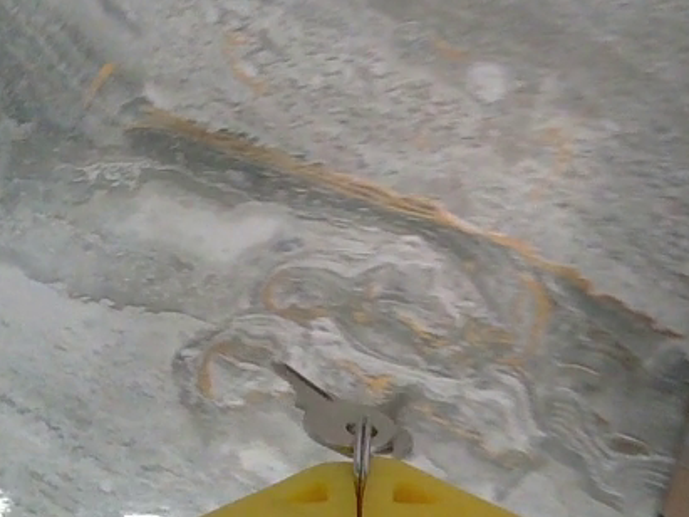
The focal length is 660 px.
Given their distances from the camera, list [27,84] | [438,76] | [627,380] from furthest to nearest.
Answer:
1. [627,380]
2. [438,76]
3. [27,84]

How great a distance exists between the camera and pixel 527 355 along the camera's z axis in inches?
7.25

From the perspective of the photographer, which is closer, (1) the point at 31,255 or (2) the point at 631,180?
(1) the point at 31,255

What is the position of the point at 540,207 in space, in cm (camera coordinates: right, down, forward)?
(5.3, -1.4, 17.9)

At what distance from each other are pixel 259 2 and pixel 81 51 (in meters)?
0.04

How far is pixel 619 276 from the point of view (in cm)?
18.7

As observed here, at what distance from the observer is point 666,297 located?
0.19 m

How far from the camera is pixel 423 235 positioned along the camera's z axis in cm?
17.3

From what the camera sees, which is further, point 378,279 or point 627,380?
point 627,380

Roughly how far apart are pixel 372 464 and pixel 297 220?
86 mm

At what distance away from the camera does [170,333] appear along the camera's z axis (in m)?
0.16

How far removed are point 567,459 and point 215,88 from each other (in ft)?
0.47

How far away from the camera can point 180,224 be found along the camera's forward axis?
0.520 ft

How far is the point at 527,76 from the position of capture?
0.17 m

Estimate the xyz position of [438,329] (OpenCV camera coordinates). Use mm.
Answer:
(25, 19, 177)

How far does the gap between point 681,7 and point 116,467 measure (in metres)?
0.19

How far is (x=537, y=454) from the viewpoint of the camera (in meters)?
0.19

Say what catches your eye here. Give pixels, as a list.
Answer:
- key (349,425)
